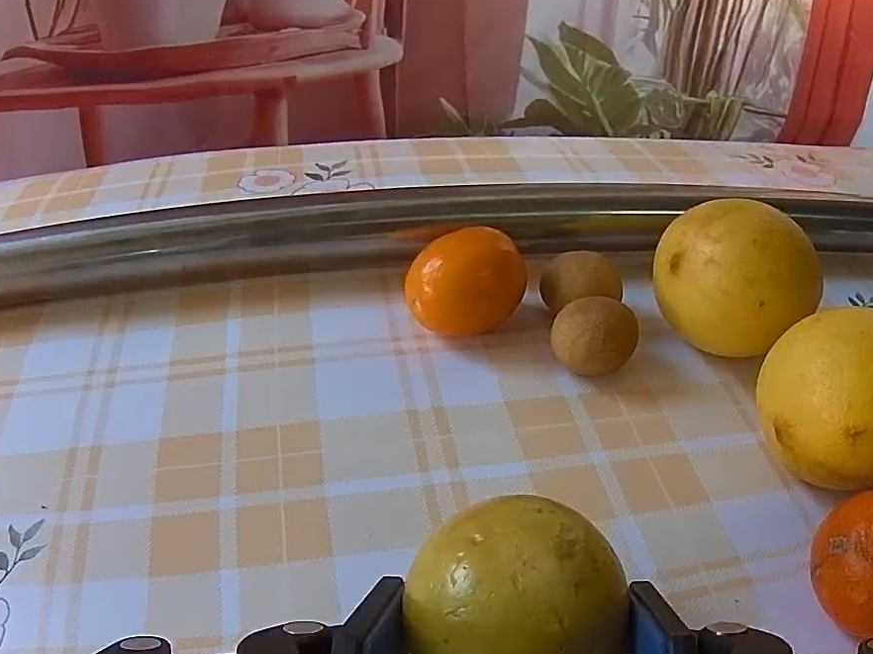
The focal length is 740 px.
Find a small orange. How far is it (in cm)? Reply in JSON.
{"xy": [467, 279], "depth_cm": 23.1}
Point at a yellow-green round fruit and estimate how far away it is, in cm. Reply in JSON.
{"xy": [517, 588], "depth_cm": 12.8}
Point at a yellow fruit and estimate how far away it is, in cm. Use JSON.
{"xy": [852, 391], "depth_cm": 18.5}
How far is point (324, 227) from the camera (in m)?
0.256
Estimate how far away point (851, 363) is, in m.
0.187
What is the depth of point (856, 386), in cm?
18.5
